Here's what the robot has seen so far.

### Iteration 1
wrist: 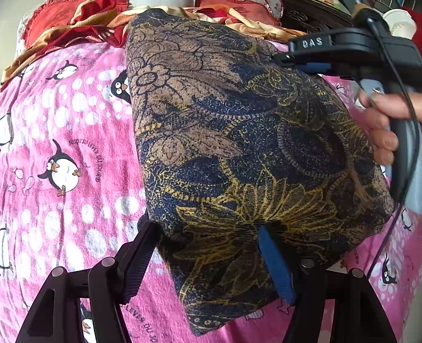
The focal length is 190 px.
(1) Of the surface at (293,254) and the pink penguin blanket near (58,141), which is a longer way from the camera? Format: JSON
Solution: {"result": "pink penguin blanket near (58,141)"}
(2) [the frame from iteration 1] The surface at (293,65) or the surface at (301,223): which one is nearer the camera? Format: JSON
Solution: {"result": "surface at (301,223)"}
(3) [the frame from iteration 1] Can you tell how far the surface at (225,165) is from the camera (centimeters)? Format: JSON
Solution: {"result_cm": 11.2}

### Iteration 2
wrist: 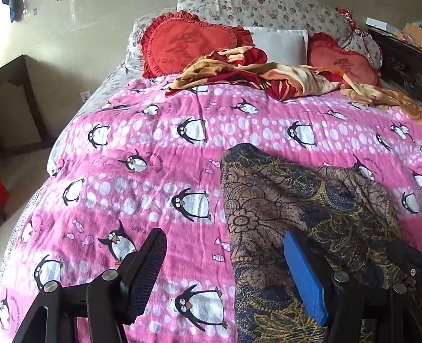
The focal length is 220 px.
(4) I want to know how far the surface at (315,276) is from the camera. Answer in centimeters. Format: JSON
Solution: {"result_cm": 6.9}
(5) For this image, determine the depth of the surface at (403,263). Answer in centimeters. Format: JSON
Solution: {"result_cm": 9.7}
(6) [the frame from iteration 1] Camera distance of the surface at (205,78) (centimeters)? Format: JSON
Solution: {"result_cm": 12.6}
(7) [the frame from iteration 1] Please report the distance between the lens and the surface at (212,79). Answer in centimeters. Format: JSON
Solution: {"result_cm": 12.7}
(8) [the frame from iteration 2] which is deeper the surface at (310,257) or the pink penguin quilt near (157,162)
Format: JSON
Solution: {"result": "pink penguin quilt near (157,162)"}
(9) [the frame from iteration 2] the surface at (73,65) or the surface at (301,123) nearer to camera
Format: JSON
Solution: {"result": "surface at (301,123)"}
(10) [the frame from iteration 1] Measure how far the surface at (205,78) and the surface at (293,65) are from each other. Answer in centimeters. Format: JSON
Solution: {"result_cm": 10.5}
